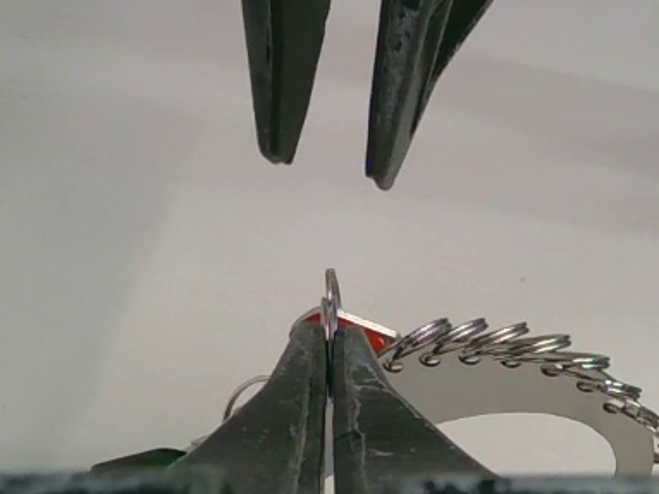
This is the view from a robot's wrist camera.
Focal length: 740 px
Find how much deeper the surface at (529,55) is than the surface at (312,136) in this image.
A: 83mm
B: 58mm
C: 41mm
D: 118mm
A
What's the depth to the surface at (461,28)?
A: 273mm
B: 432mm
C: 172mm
C
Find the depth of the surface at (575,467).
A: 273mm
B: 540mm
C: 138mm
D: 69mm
A
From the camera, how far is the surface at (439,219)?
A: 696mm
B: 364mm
B
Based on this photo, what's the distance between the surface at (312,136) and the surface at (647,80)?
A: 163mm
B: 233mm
B
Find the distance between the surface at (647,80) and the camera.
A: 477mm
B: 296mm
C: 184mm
A
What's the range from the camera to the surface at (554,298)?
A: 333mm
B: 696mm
A
